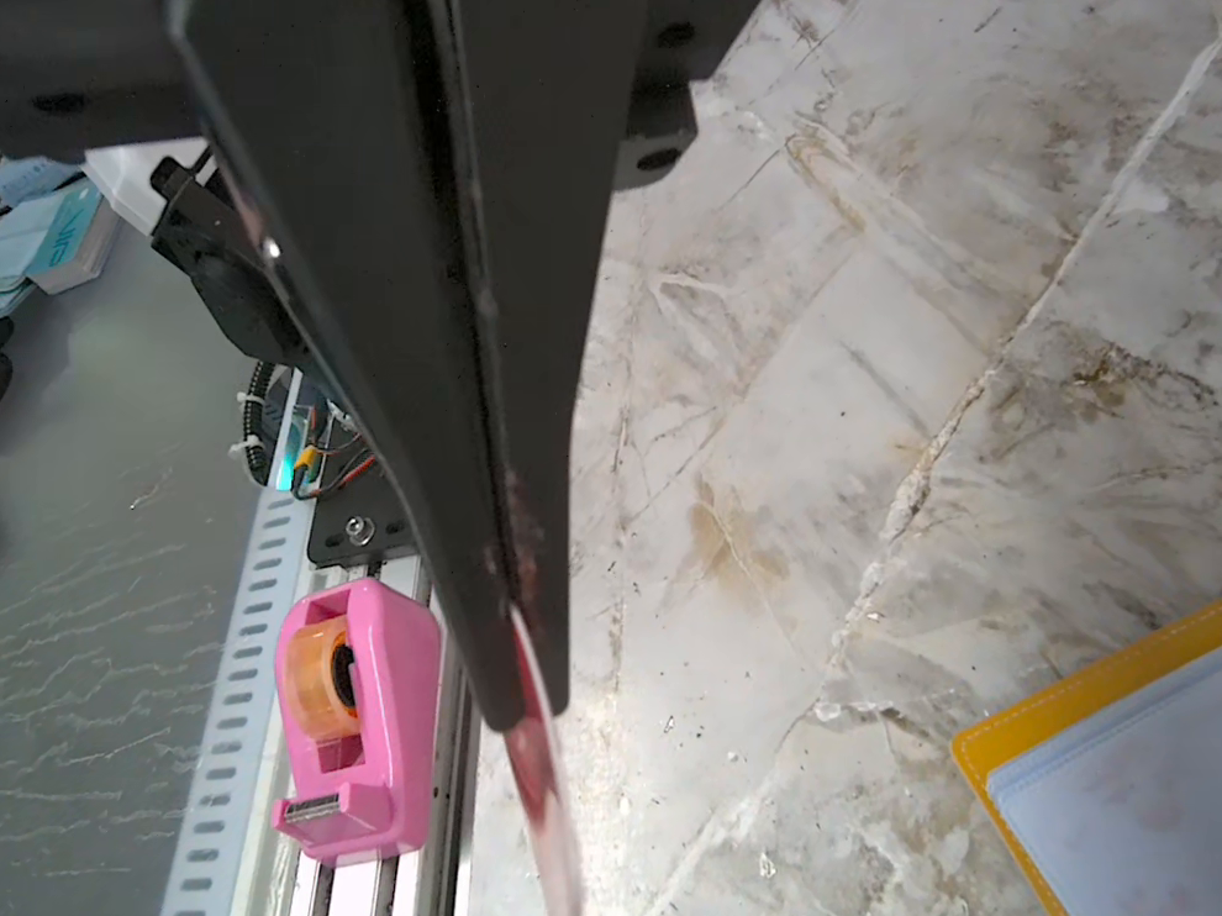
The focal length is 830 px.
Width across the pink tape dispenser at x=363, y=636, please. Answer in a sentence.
I'd say 2.3 inches.

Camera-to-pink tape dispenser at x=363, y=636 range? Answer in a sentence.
It's about 12.7 inches away.

